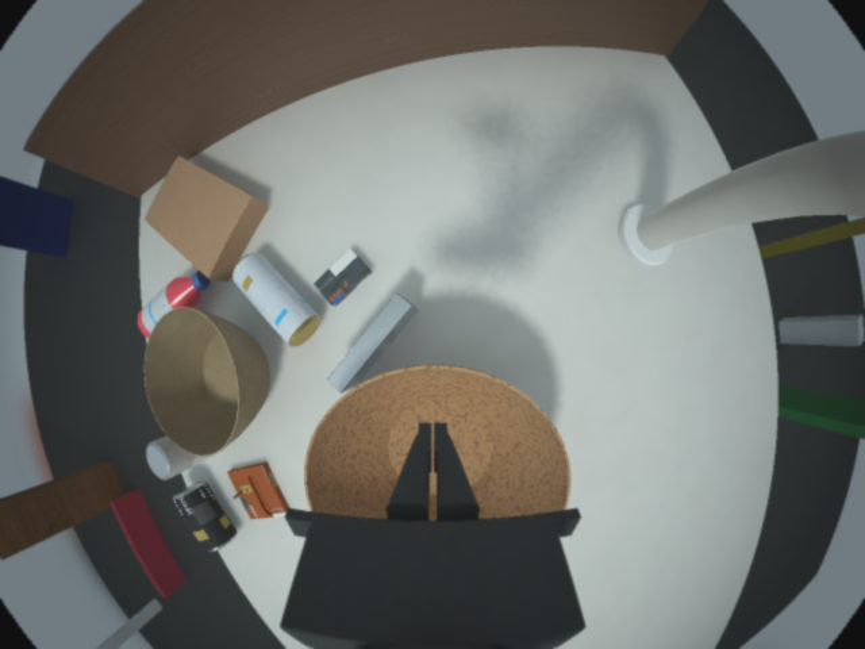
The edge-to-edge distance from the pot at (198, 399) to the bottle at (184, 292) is 3.7 centimeters.
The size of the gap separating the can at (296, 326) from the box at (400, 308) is 6.4 centimeters.
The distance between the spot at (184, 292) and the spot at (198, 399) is 16.1 centimeters.
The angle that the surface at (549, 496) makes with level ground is 78 degrees.
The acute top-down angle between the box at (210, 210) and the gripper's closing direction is 31 degrees.
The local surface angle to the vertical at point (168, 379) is 12 degrees.
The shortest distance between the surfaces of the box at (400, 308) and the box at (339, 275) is 5.5 centimeters.
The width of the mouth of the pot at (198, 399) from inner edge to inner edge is 18.1 centimeters.
